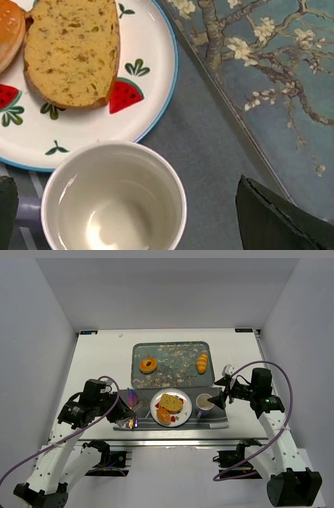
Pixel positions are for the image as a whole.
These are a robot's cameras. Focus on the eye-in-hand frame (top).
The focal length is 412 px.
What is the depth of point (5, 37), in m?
0.338
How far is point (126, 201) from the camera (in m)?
0.326
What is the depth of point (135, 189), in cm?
30.7
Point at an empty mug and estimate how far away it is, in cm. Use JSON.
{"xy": [112, 210], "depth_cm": 32.6}
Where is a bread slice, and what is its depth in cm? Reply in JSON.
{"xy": [73, 48], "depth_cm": 34.6}
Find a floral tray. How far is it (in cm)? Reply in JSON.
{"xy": [300, 21], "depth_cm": 39.6}
